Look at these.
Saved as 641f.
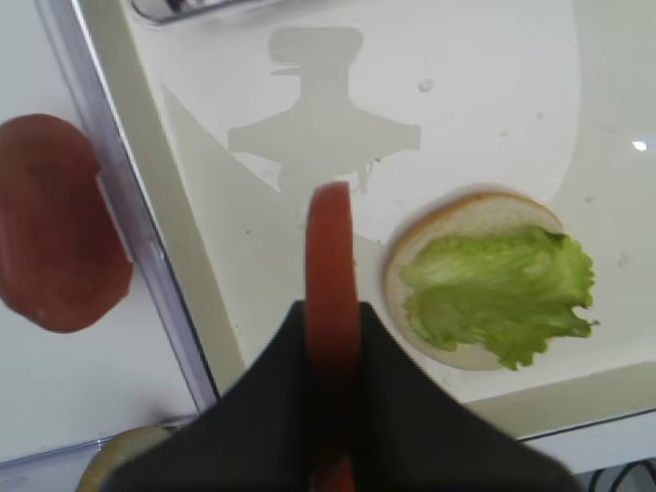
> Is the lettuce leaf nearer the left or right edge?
right
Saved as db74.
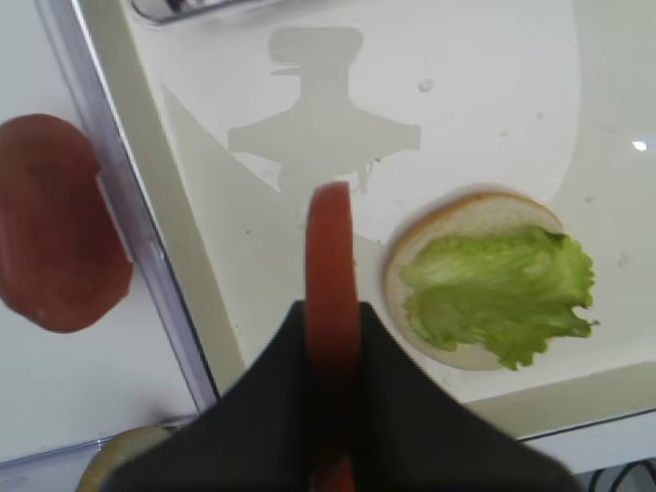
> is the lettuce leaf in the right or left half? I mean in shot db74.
right
